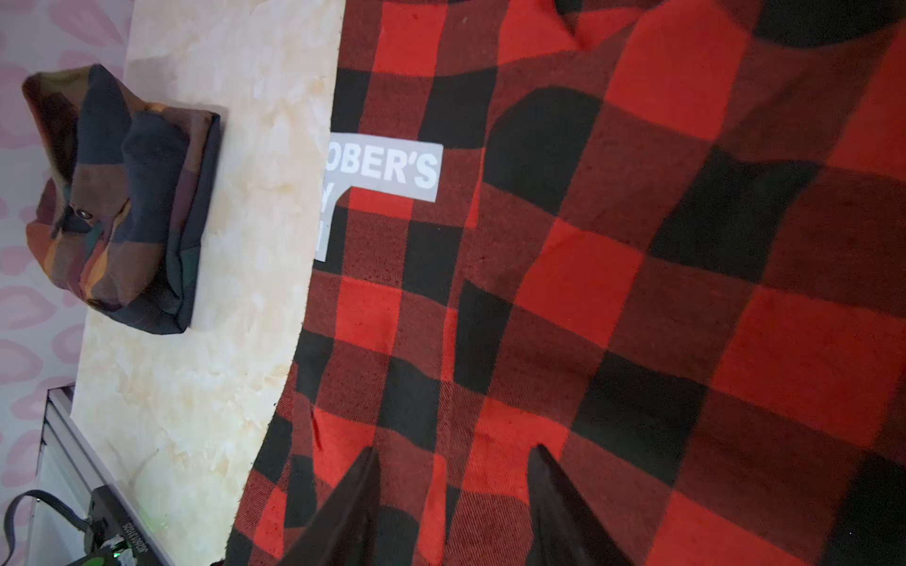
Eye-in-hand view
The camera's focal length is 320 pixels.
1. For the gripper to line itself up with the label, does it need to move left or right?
Left.
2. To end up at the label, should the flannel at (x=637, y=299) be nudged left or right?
Left.
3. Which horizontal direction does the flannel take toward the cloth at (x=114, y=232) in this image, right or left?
Left.
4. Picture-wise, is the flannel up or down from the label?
Down.
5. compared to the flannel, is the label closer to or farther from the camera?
Farther.
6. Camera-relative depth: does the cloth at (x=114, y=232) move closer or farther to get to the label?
Closer.
